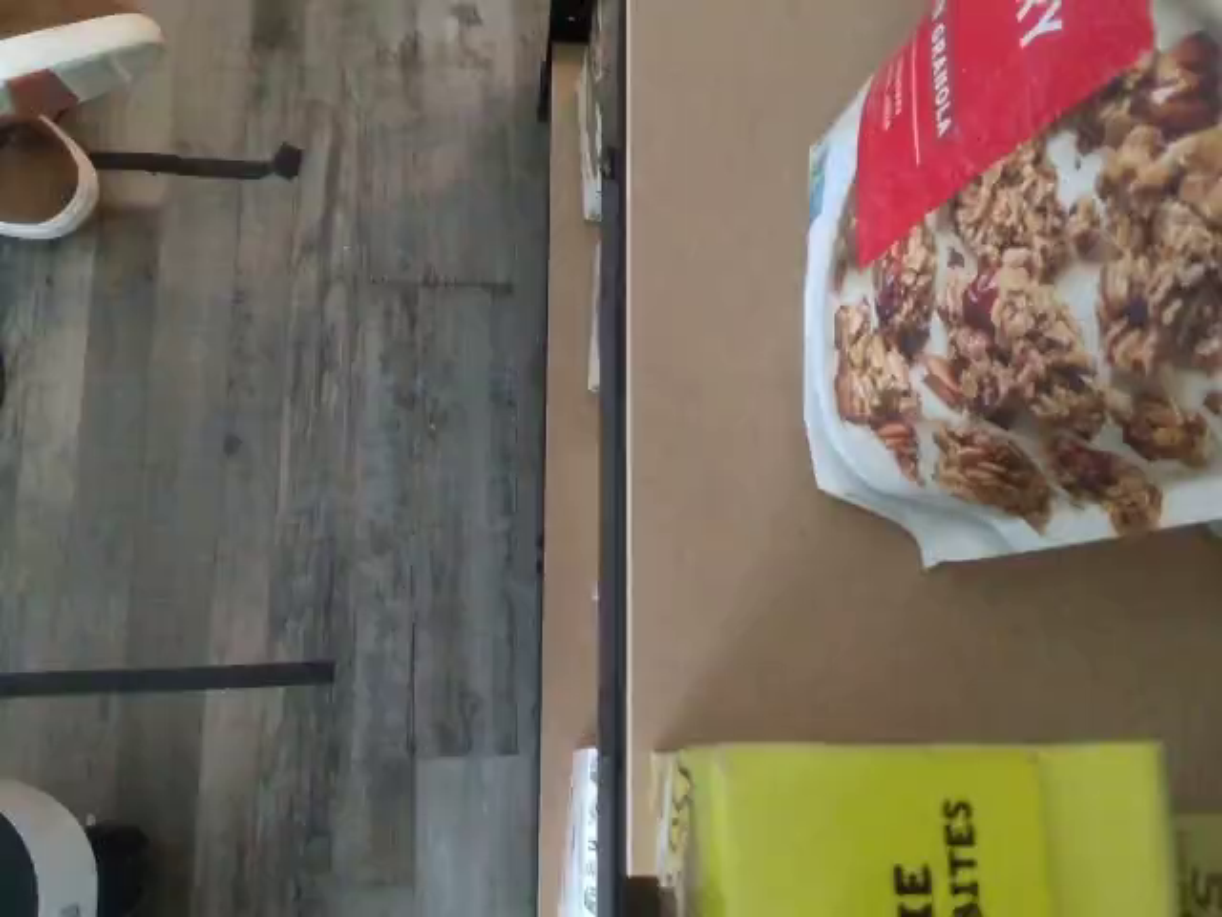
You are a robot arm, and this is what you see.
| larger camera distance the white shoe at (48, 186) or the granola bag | The white shoe. |
